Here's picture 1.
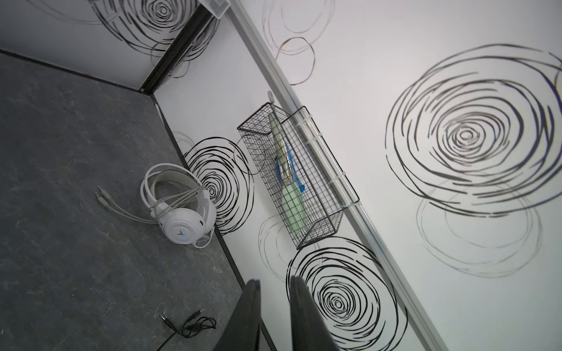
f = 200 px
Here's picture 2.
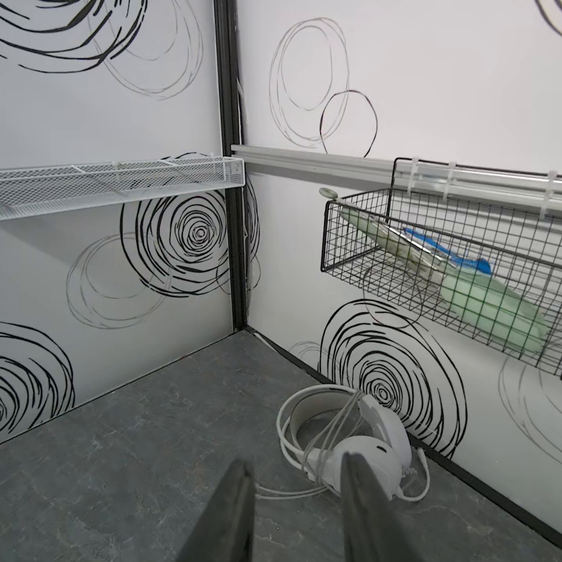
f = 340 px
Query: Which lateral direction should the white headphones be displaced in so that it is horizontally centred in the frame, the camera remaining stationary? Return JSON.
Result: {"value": "left"}
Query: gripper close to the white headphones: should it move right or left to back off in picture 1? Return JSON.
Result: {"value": "right"}
